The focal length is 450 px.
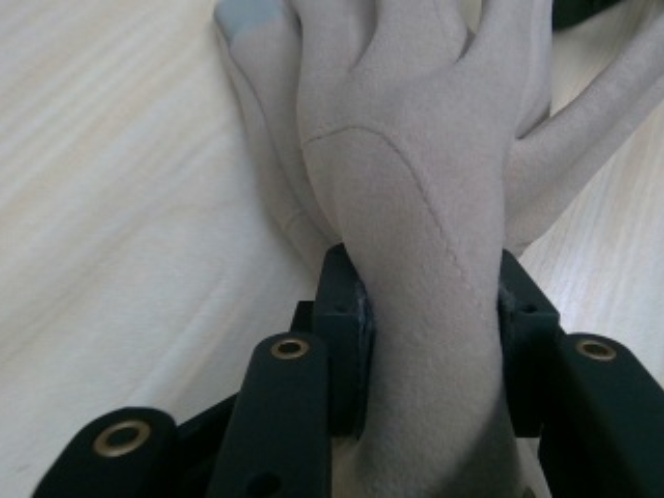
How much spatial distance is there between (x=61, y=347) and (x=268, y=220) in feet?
0.195

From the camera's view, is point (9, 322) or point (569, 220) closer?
point (9, 322)

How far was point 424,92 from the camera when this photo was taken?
0.091 metres

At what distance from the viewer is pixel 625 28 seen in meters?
0.179

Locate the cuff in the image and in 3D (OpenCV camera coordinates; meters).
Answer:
[432, 312], at (0.018, 0.011, 0.078)

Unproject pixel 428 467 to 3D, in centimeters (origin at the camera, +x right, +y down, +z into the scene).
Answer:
(1.6, 3.5, 7.1)

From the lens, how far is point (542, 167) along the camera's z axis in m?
0.106

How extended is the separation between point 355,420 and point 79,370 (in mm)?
75

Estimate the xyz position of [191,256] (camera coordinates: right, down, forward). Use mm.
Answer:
(-38, 2, 128)

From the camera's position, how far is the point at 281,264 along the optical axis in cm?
12.7

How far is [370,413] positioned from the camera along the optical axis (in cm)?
7.8

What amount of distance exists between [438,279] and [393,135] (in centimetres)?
3.0

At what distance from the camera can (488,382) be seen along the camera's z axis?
7.3 centimetres

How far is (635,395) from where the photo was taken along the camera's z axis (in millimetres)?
57

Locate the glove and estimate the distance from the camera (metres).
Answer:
[413,177], 0.084 metres

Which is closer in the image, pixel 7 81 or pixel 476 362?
pixel 476 362

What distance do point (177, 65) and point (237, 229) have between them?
64 mm

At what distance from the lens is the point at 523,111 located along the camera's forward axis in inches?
4.10

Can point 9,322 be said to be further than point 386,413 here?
Yes
